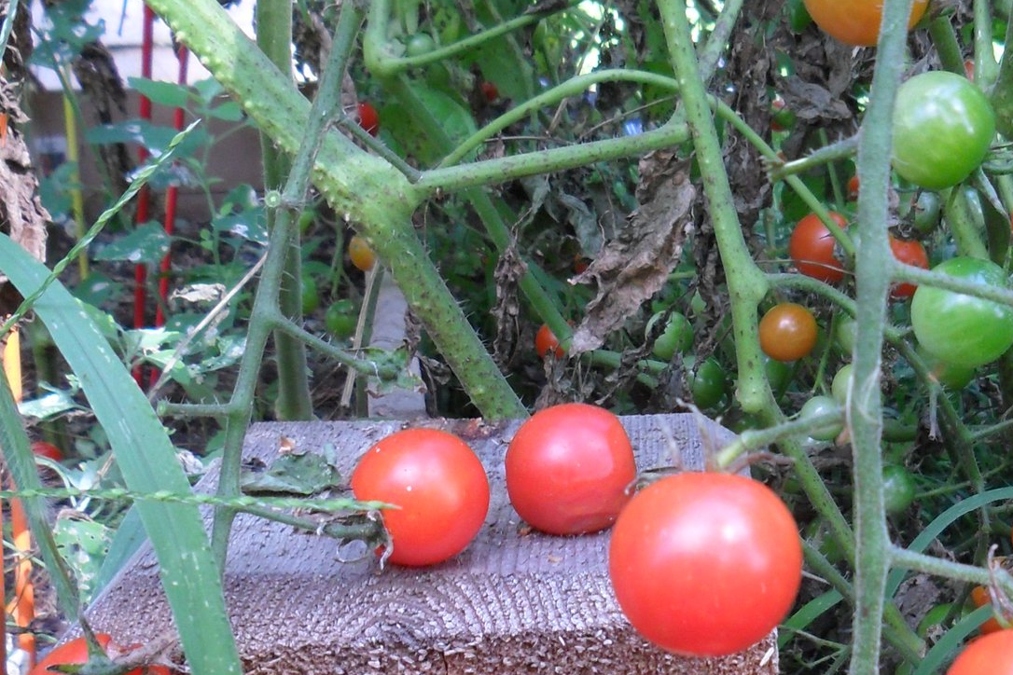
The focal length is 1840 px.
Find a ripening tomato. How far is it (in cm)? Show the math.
Location: (705, 563)
Opposite edges: (609, 567), (801, 558)
Span in the image = √((801 - 609)² + (567 - 558)²) = 192 px
True span ≈ 2.9 cm
Depth = focal length × true span / span in the image = 1840 × 2.9 / 192 = 27.8 cm
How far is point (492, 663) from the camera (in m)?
0.377
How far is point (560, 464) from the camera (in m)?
0.407
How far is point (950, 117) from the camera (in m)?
0.339
